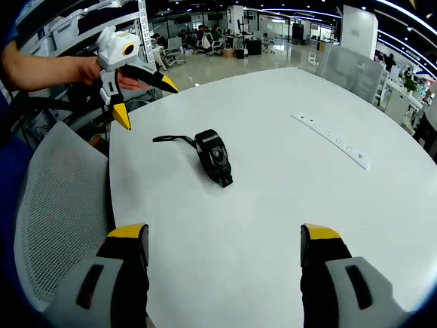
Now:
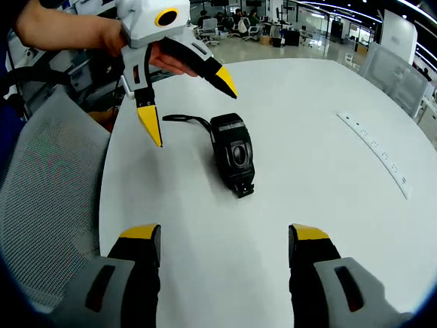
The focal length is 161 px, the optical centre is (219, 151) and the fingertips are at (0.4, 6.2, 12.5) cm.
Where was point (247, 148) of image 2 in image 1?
[223, 151]
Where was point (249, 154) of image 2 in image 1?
[225, 155]
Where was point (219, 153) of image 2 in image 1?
[204, 158]
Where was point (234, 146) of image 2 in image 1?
[214, 151]
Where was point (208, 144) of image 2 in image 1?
[194, 154]
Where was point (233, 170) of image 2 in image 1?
[216, 168]
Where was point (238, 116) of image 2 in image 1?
[214, 131]
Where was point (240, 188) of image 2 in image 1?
[223, 180]
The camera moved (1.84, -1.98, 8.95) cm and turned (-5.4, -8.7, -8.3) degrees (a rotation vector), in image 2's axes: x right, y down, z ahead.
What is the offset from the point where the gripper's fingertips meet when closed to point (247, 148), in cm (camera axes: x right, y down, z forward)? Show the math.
Match in image 1: (223, 151)
Lens distortion: small
Corrected for the turn = (223, 151) rotated by (5.4, 8.7, 8.3) degrees = (249, 138)
Parallax in y = 138 - 148 = -10 px
Pixels from centre = 138 - 151 = -13 px
Depth = (focal length * move down - pixels from centre * move ahead) / parallax = (161 * (-1.98) - (-13) * 8.95) / (-10) = (-318.78 - (-116.35)) / (-10) = -202.43 / (-10) = 20.2 cm
Right of the camera = (x - centre x) * depth / focal length = (247 - 219) * 20.2 / 161 = 3.5 cm
Down from the camera = (y - centre y) * depth / focal length = (148 - 151) * 20.2 / 161 = -0.4 cm
From the fingertips = (right, down, depth) - fingertips = (3.5, -0.4, 20.2) - (0.4, 6.2, 12.5) = (3.1, -6.6, 7.7) cm
If I closed now, would that point be between the fingertips? no
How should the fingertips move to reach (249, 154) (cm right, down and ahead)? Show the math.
Match in image 1: (225, 155)
Lens distortion: small
Corrected for the turn = (225, 155) rotated by (5.4, 8.7, 8.3) degrees = (250, 142)
Parallax in y = 142 - 154 = -12 px
Pixels from centre = 142 - 151 = -9 px
Depth = (focal length * move down - pixels from centre * move ahead) / parallax = (161 * (-1.98) - (-9) * 8.95) / (-12) = (-318.78 - (-80.55)) / (-12) = -238.23 / (-12) = 19.9 cm
Right of the camera = (x - centre x) * depth / focal length = (249 - 219) * 19.9 / 161 = 3.7 cm
Down from the camera = (y - centre y) * depth / focal length = (154 - 151) * 19.9 / 161 = 0.4 cm
From the fingertips = (right, down, depth) - fingertips = (3.7, 0.4, 19.9) - (0.4, 6.2, 12.5) = (3.3, -5.8, 7.4) cm
If I closed now, would that point be between the fingertips? no
